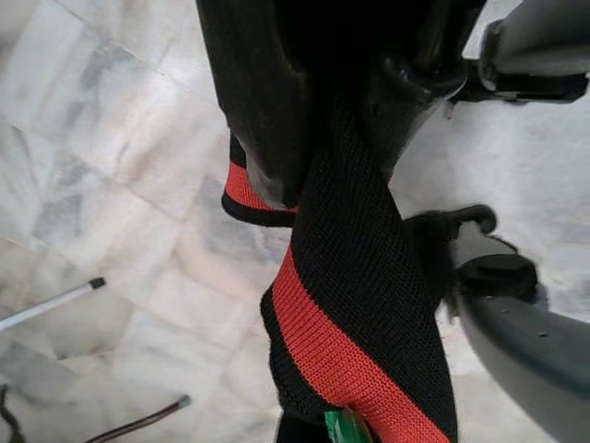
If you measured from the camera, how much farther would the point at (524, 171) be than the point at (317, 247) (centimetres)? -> 61.3 cm
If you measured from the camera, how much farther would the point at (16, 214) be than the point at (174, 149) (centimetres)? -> 13.5 cm
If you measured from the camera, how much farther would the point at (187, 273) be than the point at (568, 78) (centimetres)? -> 54.9 cm
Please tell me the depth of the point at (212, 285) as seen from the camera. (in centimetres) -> 89.8 cm
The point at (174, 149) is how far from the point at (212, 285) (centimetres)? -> 33.1 cm
